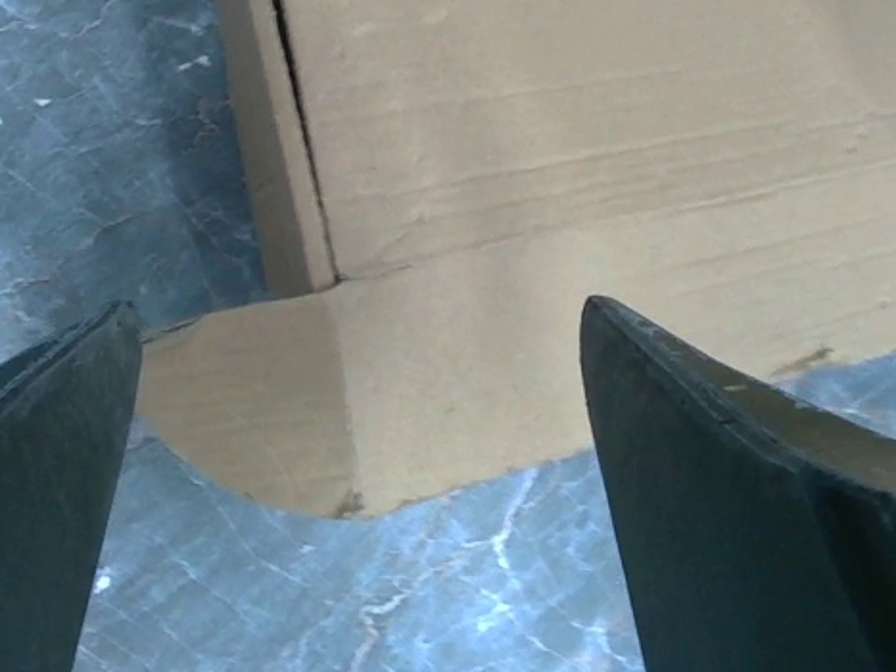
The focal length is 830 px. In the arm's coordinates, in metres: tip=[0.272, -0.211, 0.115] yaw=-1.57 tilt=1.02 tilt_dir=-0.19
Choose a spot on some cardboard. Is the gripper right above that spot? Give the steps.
Cardboard: pixel (645, 73)
Going straight down, the gripper lands at: (303, 317)
Offset right in the image ≈ 0.093 m
Offset up in the image ≈ 0.064 m
Image right, in the arm's axes = (cos(yaw), sin(yaw)) = (cos(-1.57), sin(-1.57)) = (0.001, -1.000)
Image up, in the arm's axes = (-sin(yaw), cos(yaw)) = (1.000, 0.001)
Move = offset right · image right + offset up · image up = 0.093 · (0.001, -1.000) + 0.064 · (1.000, 0.001) = (0.064, -0.093) m
Goal = tip + move = (0.272, -0.211) + (0.064, -0.093) = (0.336, -0.304) m
Length of the move = √(0.064² + (-0.093)²) = 0.113 m
Lined up (within 0.02 m)? 0.113 ≥ 0.02, so no
